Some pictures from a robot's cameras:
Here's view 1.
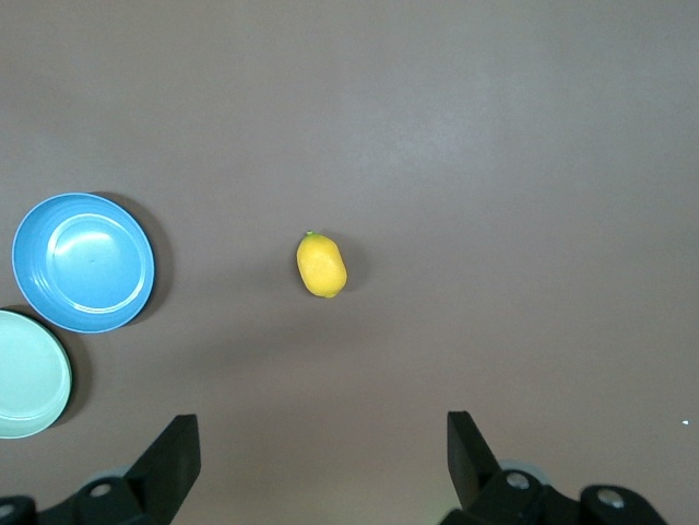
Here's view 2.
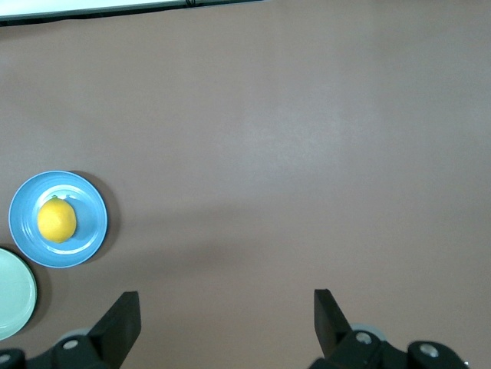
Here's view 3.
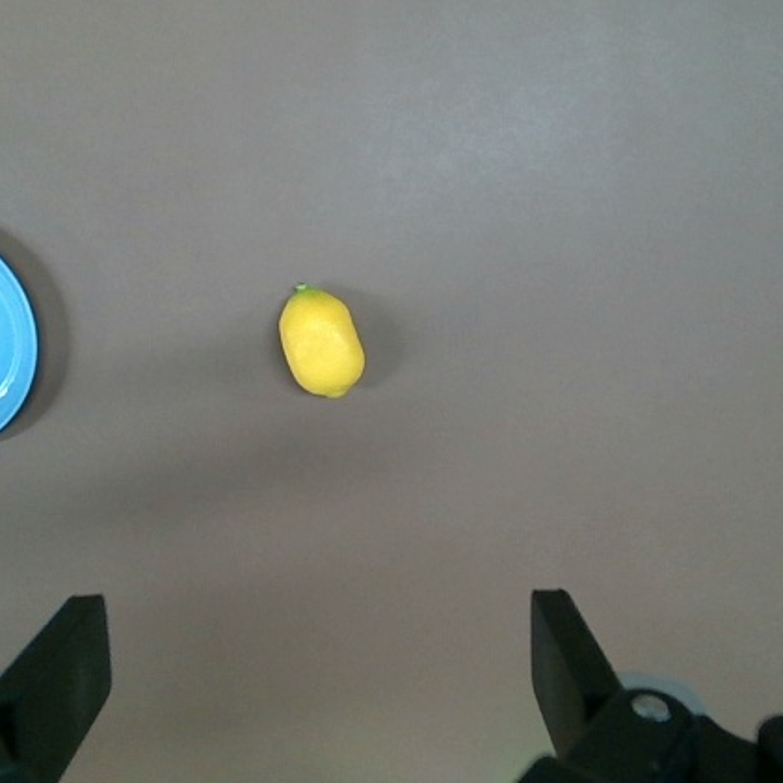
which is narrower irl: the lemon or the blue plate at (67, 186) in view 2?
lemon
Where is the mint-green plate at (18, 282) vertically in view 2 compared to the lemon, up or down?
down
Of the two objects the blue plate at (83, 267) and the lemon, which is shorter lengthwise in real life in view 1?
lemon
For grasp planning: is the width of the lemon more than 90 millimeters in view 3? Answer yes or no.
No.
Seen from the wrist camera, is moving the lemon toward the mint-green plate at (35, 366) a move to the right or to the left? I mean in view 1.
left
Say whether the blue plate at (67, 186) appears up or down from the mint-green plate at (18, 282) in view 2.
up
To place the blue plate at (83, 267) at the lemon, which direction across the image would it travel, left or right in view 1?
right
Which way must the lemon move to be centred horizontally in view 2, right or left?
right
